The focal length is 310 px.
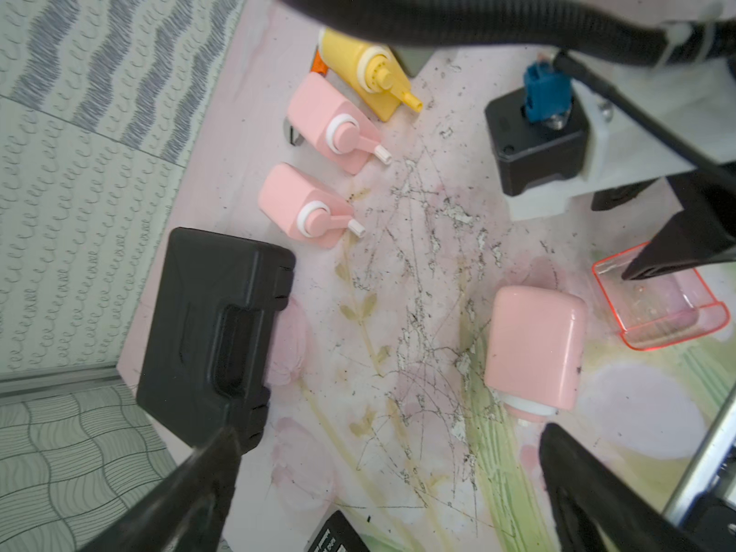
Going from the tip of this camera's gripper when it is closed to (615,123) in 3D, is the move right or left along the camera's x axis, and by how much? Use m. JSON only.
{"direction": "right", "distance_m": 0.081}

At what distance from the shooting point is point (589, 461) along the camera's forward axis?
74 millimetres

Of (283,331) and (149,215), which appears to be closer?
(283,331)

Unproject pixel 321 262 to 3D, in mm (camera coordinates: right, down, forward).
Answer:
(-55, -16, 378)

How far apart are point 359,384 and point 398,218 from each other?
0.171m

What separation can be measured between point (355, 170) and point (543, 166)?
26.2cm

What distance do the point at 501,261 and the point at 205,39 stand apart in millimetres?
591

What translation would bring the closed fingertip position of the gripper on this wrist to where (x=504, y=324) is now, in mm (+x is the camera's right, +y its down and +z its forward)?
(79, -19, 93)

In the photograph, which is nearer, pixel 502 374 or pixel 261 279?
pixel 502 374

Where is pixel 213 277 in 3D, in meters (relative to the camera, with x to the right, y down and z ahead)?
(-0.178, 0.001, 0.375)

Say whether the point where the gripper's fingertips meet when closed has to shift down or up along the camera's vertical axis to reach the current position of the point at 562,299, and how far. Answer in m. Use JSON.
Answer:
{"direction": "up", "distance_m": 0.035}

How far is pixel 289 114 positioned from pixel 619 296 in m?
0.331

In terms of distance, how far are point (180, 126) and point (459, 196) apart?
1.700 feet

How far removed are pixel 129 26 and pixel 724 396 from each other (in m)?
0.754

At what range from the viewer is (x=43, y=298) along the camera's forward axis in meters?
0.526

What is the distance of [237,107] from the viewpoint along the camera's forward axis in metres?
0.496

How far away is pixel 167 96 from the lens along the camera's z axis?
1.725 ft

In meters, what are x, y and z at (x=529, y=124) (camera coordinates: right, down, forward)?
(0.066, -0.058, 0.119)

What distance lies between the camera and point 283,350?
1.300ft

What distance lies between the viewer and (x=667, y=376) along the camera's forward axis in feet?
0.662

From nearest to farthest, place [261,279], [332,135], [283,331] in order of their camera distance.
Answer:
[332,135], [261,279], [283,331]

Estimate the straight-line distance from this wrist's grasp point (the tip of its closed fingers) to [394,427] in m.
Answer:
0.232

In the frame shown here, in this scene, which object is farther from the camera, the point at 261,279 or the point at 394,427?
the point at 261,279

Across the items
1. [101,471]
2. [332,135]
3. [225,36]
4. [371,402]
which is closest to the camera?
[332,135]

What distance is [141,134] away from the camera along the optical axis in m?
0.522

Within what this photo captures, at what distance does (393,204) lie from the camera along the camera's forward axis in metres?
0.332

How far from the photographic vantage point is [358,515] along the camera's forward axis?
321mm
